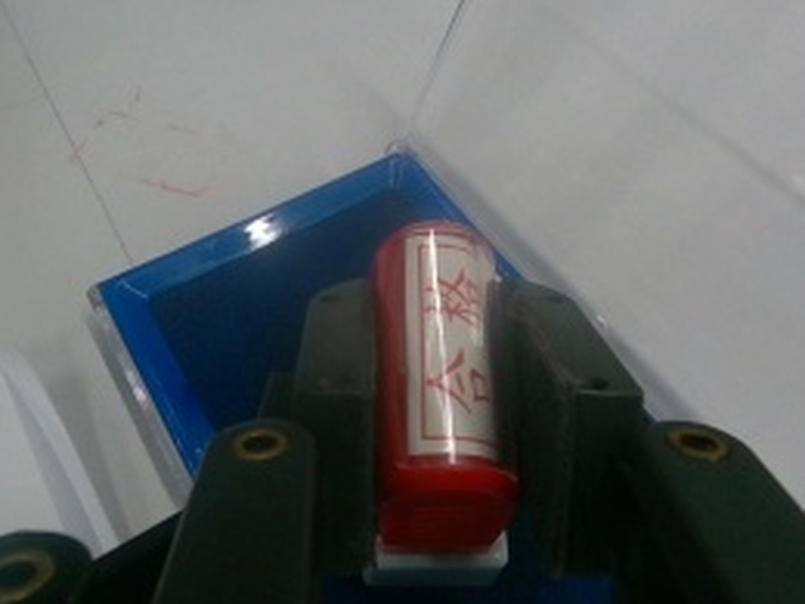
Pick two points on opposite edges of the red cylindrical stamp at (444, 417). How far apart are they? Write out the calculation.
Real span ~ 4.7 cm
Edges: (440, 223), (448, 549)
Span in pixels = sqrt((448 - 440)**2 + (549 - 223)**2) = 326 px
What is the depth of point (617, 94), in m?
0.215
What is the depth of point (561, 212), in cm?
18.6
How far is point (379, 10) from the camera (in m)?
0.238
